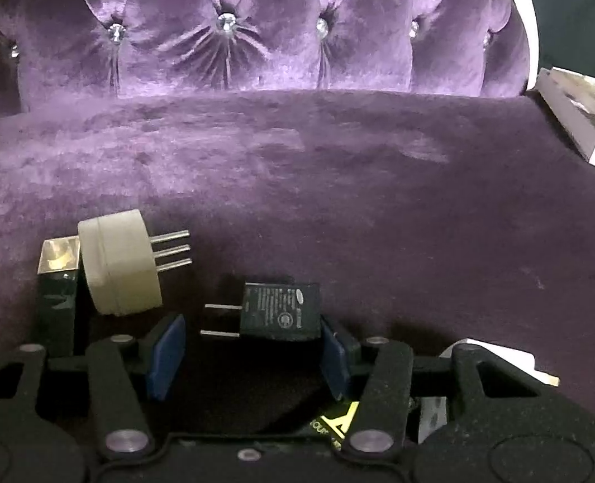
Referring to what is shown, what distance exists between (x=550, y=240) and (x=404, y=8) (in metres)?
0.257

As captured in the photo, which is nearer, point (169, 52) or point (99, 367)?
point (99, 367)

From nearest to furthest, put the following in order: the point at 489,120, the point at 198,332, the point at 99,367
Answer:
the point at 99,367 → the point at 198,332 → the point at 489,120

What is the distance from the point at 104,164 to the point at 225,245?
0.352ft

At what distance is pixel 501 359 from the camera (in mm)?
84

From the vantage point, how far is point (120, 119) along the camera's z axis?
28.3cm

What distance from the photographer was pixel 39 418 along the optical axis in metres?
0.054

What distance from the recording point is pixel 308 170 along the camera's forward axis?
0.250 m

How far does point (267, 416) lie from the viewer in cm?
13.7

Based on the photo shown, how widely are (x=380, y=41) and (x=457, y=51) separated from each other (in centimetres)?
9.7

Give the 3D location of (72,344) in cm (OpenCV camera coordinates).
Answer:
(-7.8, 3.7, 12.8)

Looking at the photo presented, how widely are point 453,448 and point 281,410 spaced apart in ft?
0.310

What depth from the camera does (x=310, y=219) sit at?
21.7 centimetres

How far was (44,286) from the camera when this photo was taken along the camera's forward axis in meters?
0.144

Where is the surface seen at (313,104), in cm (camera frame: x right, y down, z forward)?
(1.4, -10.9, 32.2)

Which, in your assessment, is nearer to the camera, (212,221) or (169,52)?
(212,221)

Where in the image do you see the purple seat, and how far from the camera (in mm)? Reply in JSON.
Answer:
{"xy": [352, 186], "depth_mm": 243}

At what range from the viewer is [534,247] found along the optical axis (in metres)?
0.218
